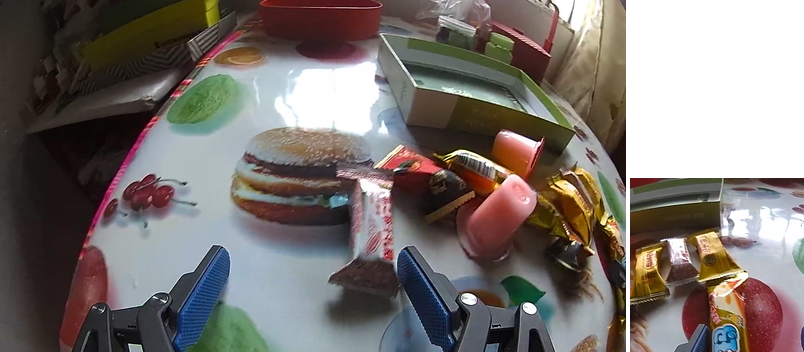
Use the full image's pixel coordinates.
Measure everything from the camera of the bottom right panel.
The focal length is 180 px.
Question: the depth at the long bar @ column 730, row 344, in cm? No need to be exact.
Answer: About 9 centimetres

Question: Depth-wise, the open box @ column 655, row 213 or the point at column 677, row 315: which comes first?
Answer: The point at column 677, row 315

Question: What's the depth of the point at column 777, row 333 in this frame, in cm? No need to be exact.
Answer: About 12 centimetres

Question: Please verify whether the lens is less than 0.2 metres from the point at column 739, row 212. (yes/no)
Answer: No

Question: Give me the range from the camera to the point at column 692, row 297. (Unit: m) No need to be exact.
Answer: About 0.16 metres

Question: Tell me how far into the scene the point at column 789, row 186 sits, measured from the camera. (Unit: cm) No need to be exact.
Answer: About 38 centimetres

